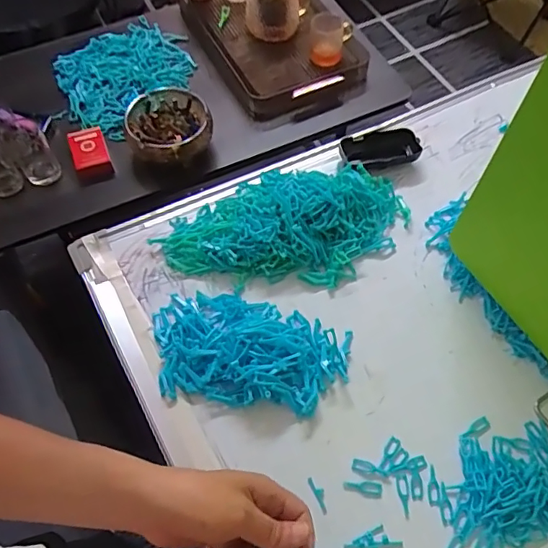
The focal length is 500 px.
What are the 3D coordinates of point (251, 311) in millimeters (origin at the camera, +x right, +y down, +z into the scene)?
(-26, 47, 582)

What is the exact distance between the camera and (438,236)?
649 mm

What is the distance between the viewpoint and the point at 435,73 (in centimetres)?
155.9

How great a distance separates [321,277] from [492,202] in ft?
0.67

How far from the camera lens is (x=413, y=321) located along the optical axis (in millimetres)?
589

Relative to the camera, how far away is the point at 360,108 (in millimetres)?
955

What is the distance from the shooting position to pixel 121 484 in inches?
13.82

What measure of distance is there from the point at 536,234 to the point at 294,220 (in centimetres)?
26.5

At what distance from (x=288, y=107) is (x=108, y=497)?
0.75 m

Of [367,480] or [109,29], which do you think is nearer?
[367,480]

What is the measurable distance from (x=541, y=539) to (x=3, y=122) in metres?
0.98

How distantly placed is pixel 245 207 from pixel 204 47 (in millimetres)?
583

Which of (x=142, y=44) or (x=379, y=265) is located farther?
(x=142, y=44)

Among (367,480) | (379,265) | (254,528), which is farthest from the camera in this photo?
(379,265)

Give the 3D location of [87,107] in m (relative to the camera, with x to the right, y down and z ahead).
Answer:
(-0.338, -0.294, 0.977)

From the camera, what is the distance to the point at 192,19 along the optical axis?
1113 millimetres

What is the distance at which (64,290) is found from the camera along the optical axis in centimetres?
125.6

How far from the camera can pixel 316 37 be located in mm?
950

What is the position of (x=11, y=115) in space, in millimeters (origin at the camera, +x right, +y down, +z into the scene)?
(-440, -259, 905)

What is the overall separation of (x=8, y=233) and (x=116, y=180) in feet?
0.63

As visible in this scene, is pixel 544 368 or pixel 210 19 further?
pixel 210 19

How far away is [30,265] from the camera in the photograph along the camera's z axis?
4.256 feet

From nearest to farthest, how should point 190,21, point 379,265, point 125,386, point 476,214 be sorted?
point 476,214
point 379,265
point 125,386
point 190,21
